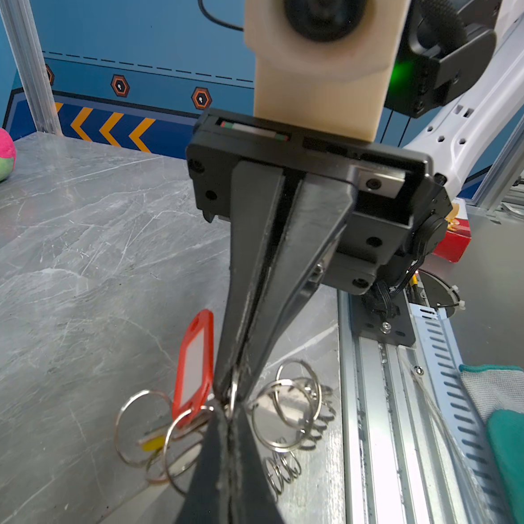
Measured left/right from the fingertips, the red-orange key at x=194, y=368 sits 11 mm to the left.
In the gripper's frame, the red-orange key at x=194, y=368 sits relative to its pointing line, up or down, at 3 mm up.
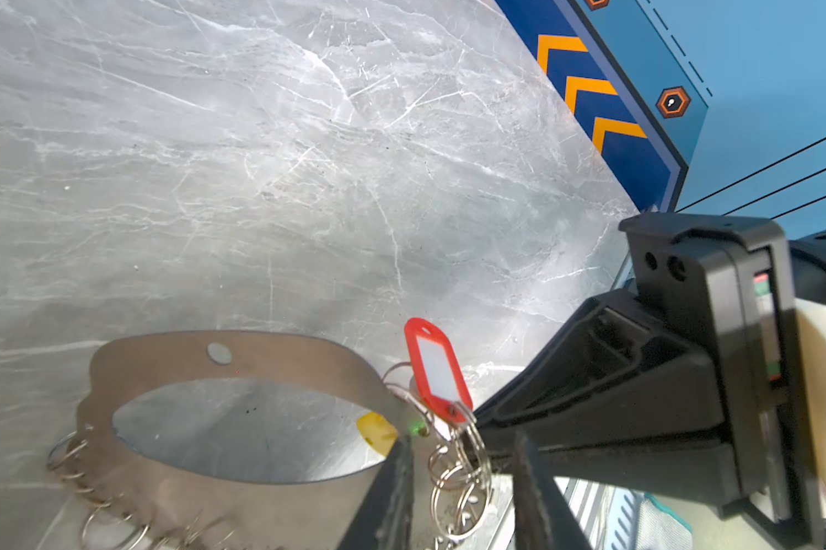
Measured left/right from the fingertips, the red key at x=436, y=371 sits 9 mm to the left.
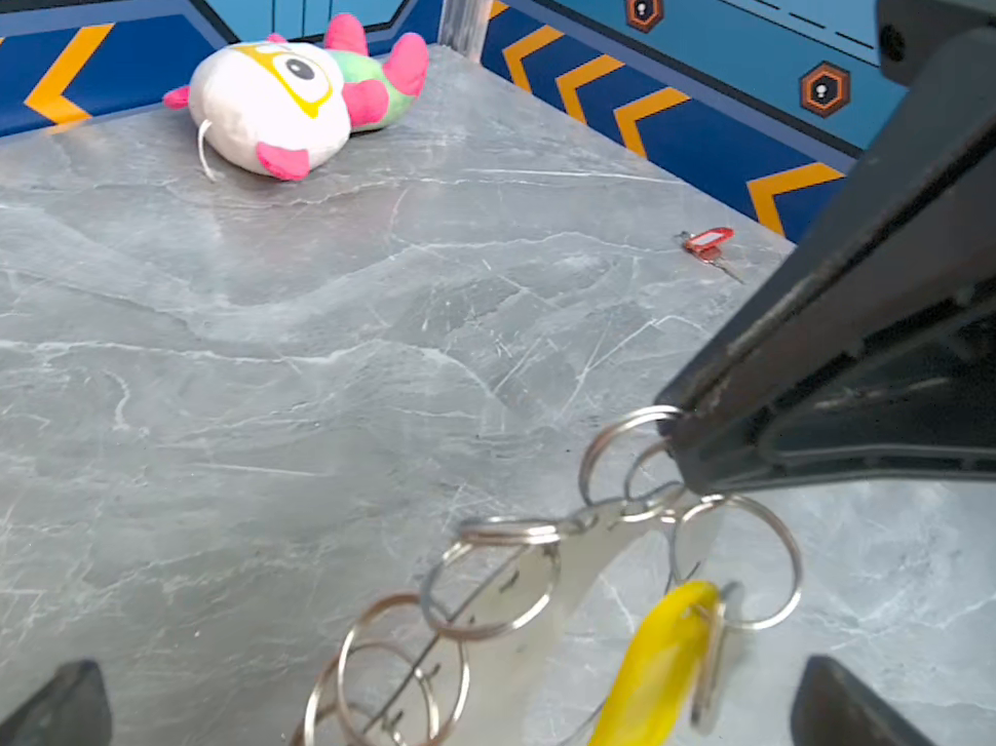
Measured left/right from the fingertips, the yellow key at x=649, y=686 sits 38 mm to the right.
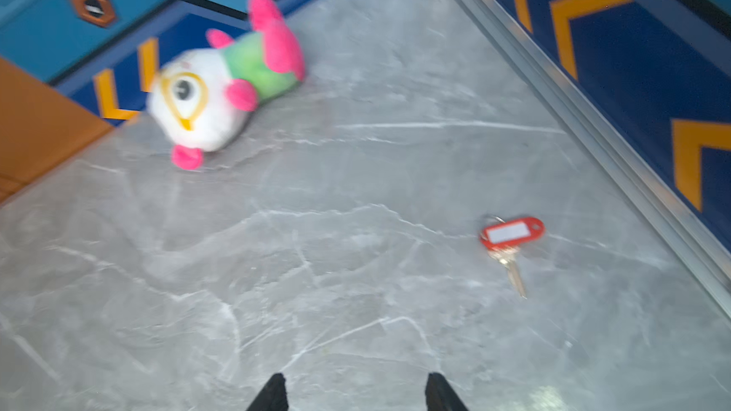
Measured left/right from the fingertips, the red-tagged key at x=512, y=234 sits 137 mm to the right.
